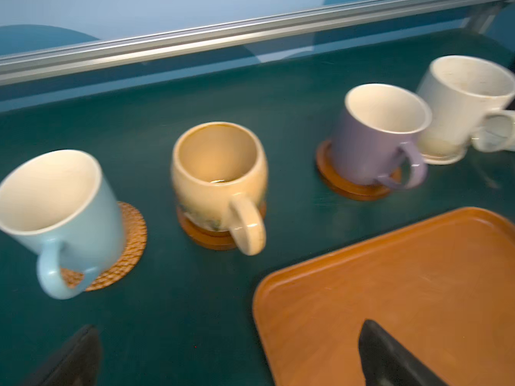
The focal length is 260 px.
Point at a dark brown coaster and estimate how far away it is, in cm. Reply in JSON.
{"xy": [214, 240], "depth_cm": 28.5}
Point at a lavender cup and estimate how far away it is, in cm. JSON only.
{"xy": [385, 116], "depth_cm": 32.5}
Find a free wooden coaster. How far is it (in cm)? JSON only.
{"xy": [355, 192], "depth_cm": 32.2}
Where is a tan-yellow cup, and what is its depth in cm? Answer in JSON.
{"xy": [219, 161], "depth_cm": 29.0}
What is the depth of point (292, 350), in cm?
22.9
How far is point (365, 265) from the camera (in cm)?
27.3
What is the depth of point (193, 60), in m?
0.493
